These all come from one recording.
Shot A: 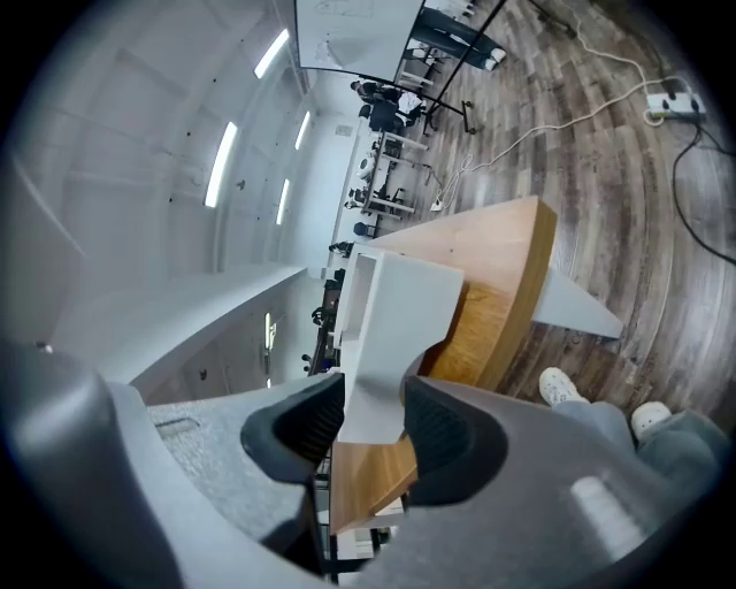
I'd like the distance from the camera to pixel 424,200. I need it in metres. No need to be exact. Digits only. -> 2.3
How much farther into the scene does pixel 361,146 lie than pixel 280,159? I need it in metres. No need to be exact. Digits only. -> 1.0
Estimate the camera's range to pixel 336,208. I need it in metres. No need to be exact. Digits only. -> 5.6
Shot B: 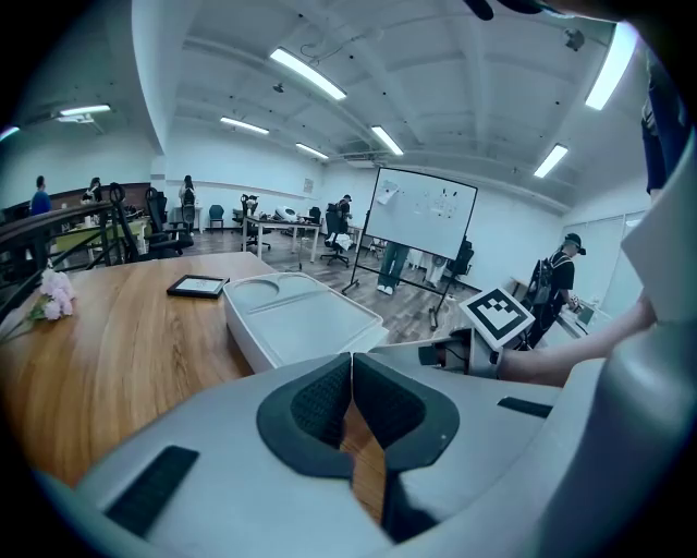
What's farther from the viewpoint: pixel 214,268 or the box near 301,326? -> pixel 214,268
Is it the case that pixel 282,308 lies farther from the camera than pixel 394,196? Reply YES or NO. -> NO
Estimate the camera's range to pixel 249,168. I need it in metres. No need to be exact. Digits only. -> 4.4
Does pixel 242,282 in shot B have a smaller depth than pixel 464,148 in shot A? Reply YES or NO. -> YES
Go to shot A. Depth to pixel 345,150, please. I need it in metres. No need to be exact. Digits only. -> 5.1
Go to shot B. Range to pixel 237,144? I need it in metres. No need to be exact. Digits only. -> 3.7
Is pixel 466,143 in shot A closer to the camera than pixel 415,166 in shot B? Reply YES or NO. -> YES
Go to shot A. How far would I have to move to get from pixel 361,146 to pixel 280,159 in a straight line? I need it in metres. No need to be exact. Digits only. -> 2.9
